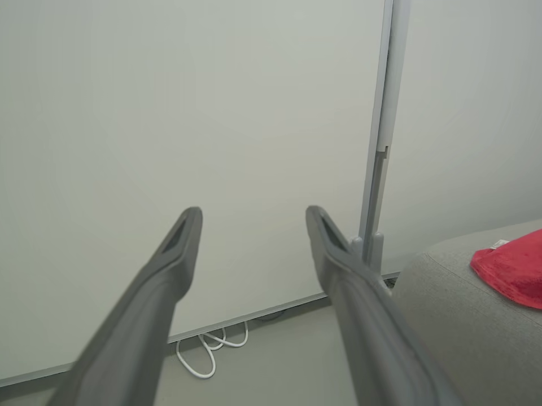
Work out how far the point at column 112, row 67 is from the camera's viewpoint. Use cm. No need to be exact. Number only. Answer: 46
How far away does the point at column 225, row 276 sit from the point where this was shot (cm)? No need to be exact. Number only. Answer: 69
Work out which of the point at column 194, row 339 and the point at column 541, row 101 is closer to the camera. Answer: point at column 194, row 339
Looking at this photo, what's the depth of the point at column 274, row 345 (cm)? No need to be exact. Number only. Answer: 76
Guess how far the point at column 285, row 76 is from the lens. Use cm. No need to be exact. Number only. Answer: 58
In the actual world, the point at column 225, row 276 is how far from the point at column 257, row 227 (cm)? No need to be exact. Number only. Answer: 15
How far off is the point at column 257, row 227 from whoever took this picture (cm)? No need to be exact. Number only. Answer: 68
